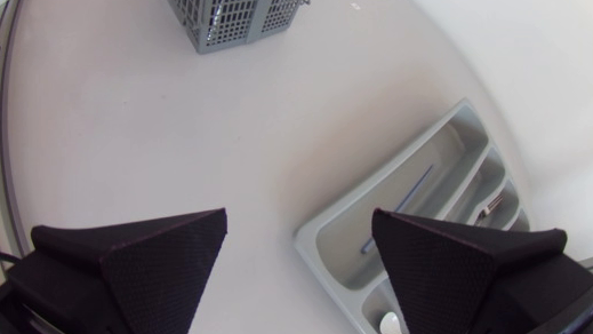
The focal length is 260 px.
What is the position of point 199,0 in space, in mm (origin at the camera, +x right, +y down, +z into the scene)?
(-97, -160, 203)

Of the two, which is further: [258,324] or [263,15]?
[263,15]

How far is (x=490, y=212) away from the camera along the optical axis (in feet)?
1.15

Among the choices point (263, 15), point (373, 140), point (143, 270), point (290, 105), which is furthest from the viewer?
point (373, 140)

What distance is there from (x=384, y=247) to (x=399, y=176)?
0.767ft

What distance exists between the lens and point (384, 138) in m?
0.33

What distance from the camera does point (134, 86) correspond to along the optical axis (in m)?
0.24

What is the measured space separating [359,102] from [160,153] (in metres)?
0.26

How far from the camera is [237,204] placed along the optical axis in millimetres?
241

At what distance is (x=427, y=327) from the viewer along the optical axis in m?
0.07

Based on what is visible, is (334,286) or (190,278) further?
(334,286)

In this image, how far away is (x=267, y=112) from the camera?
28.5 cm

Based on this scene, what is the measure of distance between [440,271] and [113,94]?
0.32 meters

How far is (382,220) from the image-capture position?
0.333 feet

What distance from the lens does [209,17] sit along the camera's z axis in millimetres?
220

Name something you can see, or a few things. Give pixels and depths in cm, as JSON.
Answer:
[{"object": "basket", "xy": [233, 1], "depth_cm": 21.7}, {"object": "organizer", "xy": [406, 203], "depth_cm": 30.3}]

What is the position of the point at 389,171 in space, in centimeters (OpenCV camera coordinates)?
(9.5, 0.5, 25.5)
